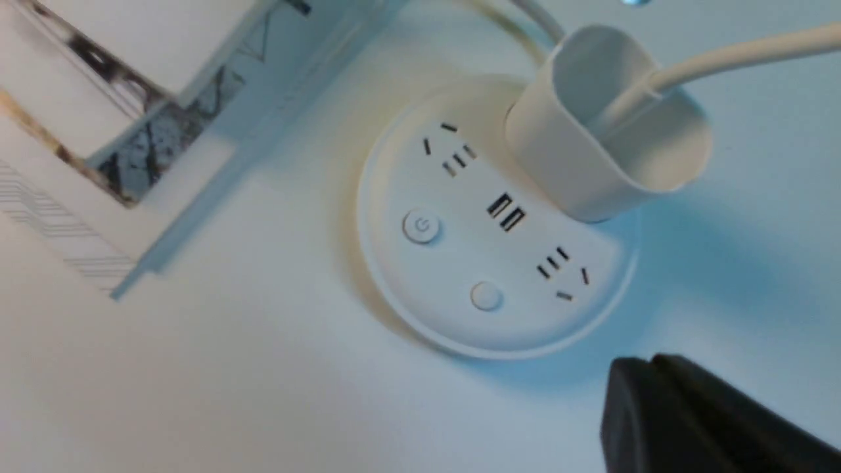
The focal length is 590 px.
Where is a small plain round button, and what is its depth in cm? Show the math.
Position in the image: (422, 225)
Opposite edges: (403, 226), (439, 226)
Size in pixels = 439 - 403 = 36 px
True size ≈ 1.6 cm
Depth = focal length × true size / size in pixels = 590 × 1.6 / 36 = 26.2 cm
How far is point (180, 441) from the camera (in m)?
0.262
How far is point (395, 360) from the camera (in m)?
0.280
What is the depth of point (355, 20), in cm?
29.1
